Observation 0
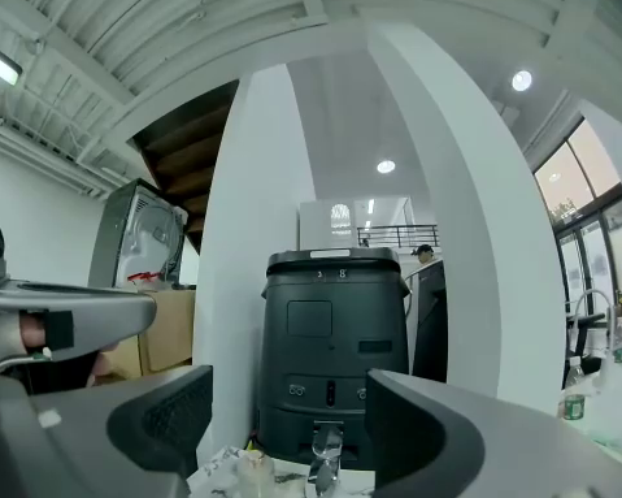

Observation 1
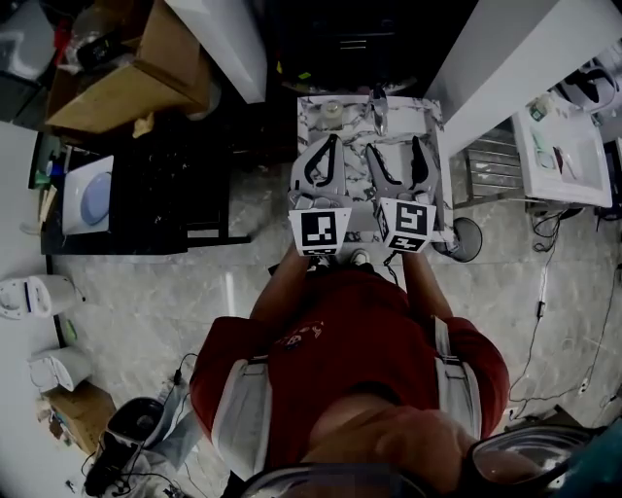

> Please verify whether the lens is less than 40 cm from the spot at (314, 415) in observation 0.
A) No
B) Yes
A
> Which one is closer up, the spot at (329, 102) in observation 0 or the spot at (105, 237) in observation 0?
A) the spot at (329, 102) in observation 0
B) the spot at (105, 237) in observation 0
B
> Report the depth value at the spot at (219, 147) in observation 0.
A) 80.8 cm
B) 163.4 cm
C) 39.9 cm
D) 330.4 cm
B
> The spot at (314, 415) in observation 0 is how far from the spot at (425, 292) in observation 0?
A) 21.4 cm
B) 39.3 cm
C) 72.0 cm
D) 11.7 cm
C
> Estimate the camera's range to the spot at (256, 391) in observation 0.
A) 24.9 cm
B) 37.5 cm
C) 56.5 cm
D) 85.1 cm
D
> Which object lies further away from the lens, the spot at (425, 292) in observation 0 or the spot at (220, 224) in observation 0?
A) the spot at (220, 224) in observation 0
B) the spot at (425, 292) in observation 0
B
